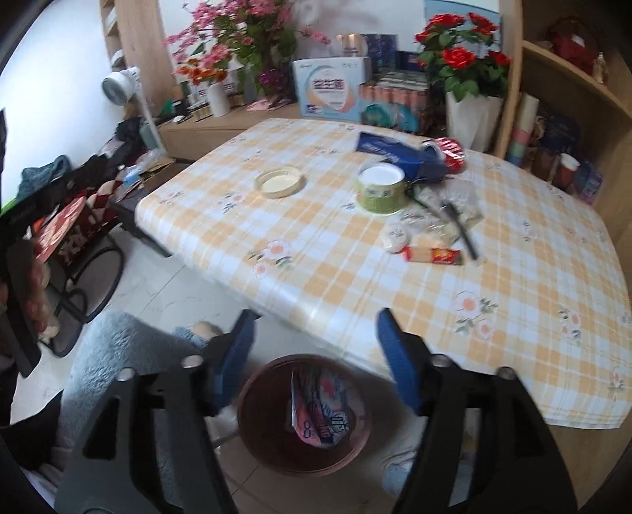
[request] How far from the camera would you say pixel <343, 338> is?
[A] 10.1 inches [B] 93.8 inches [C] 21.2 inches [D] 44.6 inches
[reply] [A] 10.1 inches
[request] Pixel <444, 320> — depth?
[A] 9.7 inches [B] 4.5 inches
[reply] [A] 9.7 inches
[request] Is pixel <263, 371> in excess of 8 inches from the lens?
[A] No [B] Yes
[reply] [B] Yes
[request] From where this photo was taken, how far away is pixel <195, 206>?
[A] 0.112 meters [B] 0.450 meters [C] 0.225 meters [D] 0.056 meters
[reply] [B] 0.450 meters
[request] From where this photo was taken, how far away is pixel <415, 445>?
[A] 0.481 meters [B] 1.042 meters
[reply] [A] 0.481 meters
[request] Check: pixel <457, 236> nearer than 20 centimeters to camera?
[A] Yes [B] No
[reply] [B] No
